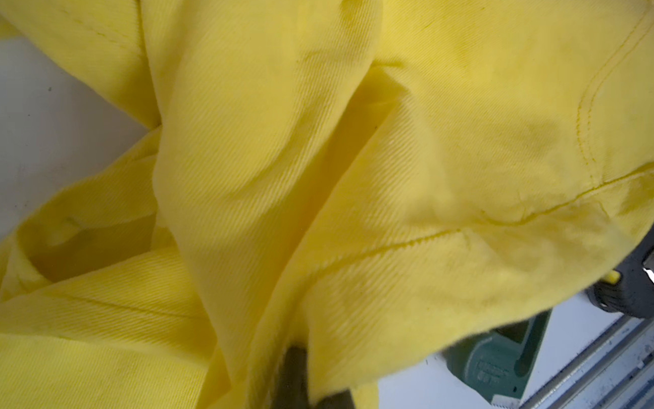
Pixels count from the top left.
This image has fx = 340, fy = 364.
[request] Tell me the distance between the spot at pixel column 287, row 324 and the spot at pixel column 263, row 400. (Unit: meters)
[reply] 0.019 m
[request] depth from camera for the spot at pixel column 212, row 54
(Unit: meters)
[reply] 0.120 m
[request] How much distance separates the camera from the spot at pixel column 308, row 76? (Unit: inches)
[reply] 5.4 in
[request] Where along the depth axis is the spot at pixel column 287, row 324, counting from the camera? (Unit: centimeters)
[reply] 9.5 cm
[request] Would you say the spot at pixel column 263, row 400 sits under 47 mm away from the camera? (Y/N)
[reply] N
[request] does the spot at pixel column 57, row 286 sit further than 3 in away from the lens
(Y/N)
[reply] Y
